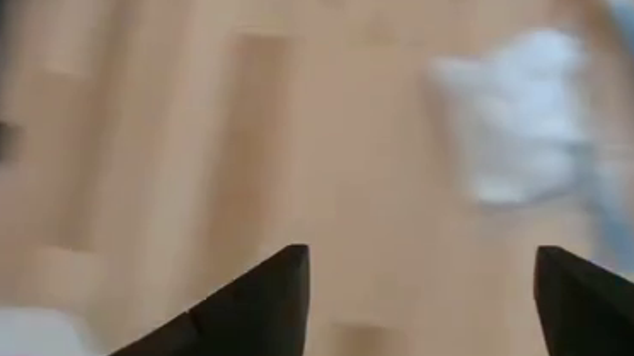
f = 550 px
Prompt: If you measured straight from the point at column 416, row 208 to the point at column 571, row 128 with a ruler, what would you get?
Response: about 9.3 centimeters

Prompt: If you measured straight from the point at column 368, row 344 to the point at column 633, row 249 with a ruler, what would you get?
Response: about 14.4 centimeters

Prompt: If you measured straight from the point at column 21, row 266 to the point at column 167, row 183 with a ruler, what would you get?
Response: about 9.6 centimeters

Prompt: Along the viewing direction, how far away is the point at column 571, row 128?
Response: about 28.2 centimeters

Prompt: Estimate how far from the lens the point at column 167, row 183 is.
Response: about 31.8 centimeters

